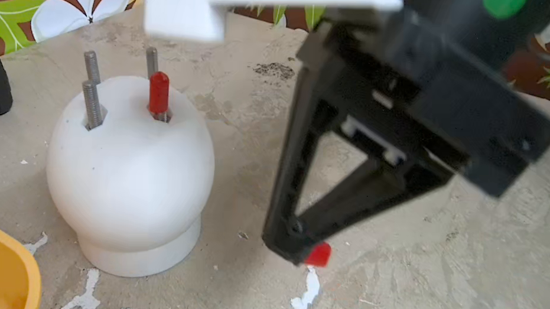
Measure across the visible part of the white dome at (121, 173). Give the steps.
Physical size ≈ 10.6 cm
Edge pixels: (48, 154), (208, 196)
Apparent size = √((208 - 48)² + (196 - 154)²) = 165 px
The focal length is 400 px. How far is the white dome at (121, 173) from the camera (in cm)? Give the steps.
Distance = focal length × physical size / apparent size = 400 × 10.6 / 165 = 25.7 cm
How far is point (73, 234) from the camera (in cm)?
31.9
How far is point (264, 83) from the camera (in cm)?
52.9
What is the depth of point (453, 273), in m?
0.305
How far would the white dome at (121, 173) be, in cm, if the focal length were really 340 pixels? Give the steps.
Distance = focal length × physical size / apparent size = 340 × 10.6 / 165 = 21.8 cm
